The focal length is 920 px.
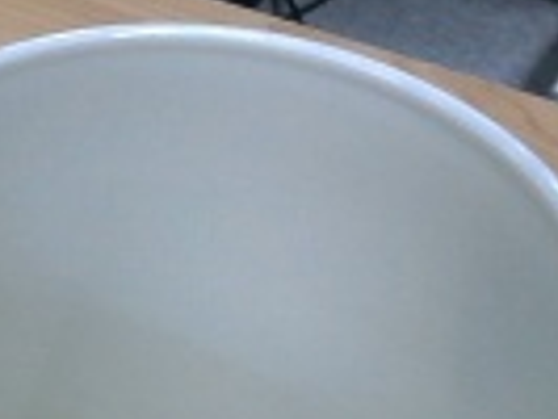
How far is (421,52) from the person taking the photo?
161.7 centimetres

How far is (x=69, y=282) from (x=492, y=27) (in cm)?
167.2

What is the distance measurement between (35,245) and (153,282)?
0.056 feet

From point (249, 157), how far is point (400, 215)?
1.6 cm

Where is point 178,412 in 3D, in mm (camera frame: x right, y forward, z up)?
(-13, 122, -27)

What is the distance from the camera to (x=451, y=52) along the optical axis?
63.98 inches

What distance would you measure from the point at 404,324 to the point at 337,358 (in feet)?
0.033

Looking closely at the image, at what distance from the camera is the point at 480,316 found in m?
0.090

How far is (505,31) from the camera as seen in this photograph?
5.560ft

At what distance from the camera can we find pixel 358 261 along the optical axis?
99 millimetres

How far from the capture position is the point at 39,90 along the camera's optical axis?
88mm

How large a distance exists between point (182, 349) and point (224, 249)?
1.8cm

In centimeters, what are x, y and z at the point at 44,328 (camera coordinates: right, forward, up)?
(-2.7, 10.4, -1.4)

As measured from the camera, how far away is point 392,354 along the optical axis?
0.325 ft

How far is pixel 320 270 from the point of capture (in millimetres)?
101

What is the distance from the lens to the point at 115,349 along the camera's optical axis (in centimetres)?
11.3

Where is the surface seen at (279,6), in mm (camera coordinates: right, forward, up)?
(-7, 1690, 363)
